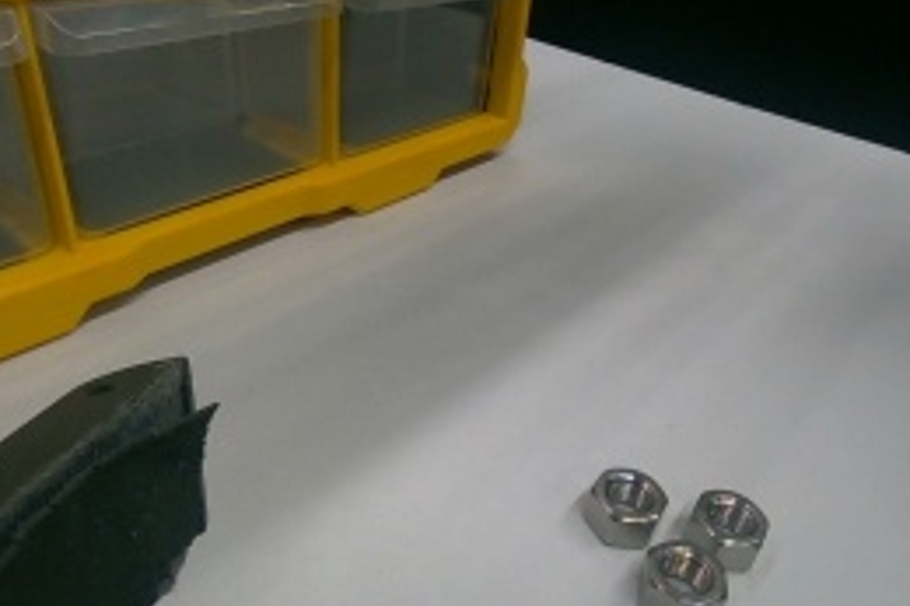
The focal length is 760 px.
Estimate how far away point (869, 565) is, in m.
0.23
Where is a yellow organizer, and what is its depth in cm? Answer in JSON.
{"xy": [8, 47], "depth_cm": 21.3}
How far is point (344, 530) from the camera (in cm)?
21.4
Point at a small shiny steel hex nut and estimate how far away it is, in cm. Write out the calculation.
Position in the image: (729, 520)
Endpoints: (691, 511), (760, 546)
Size in the image = √((760 - 691)² + (546 - 511)²) = 77 px
Physical size ≈ 2.1 cm
Depth = focal length · physical size / size in the image = 760 · 2.1 / 77 = 20.7 cm
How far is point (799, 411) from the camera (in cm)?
28.7
